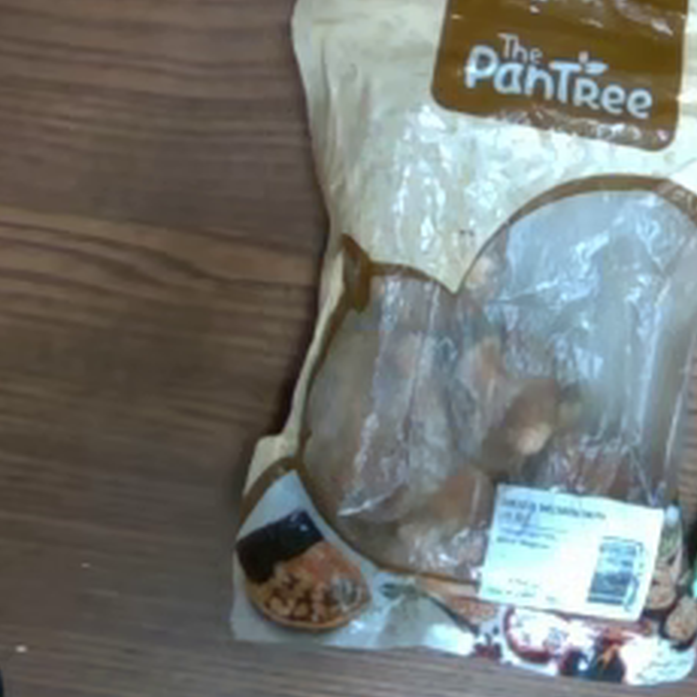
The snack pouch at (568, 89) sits 28 centimetres from the camera.
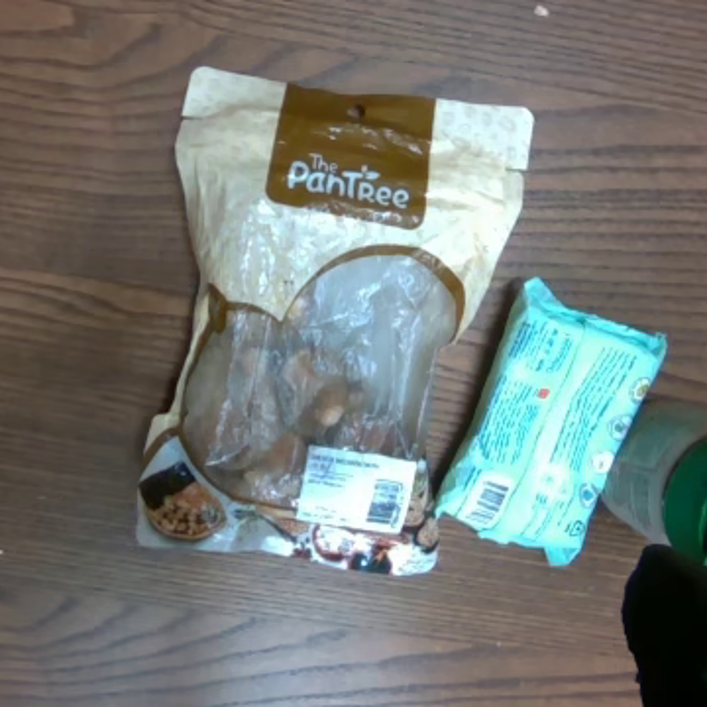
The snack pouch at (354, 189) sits 28 centimetres from the camera.
